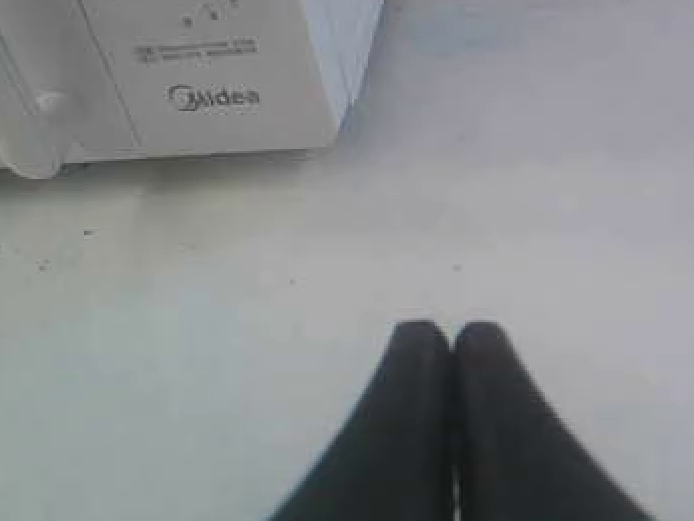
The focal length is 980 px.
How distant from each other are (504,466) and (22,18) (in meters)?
0.321

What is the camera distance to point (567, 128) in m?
0.401

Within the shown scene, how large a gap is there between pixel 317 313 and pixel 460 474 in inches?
10.01

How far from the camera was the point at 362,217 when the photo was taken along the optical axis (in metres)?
0.388

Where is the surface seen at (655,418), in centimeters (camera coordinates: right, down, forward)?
(9.2, 4.7, 29.3)

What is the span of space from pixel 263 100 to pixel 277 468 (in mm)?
141

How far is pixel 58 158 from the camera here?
398mm

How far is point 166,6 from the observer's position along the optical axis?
336mm

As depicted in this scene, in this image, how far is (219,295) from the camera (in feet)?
1.228

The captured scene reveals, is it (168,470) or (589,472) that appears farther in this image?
(168,470)

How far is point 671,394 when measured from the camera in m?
0.298

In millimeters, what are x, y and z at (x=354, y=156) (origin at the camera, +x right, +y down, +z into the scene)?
(3, -45, 419)

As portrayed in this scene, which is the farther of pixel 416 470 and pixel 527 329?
pixel 527 329

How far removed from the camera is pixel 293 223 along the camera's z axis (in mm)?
395

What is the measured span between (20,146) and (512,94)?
203 millimetres

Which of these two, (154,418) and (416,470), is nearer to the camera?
(416,470)

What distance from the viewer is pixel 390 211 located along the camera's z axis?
387 millimetres

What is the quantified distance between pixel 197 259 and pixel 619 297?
163mm

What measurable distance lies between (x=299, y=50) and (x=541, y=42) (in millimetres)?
146

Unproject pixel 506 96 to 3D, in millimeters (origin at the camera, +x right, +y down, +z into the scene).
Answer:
(70, -72, 426)

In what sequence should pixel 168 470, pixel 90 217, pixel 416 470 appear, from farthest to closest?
pixel 90 217 > pixel 168 470 > pixel 416 470

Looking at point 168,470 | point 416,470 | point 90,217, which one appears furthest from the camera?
point 90,217

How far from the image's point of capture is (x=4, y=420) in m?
0.353
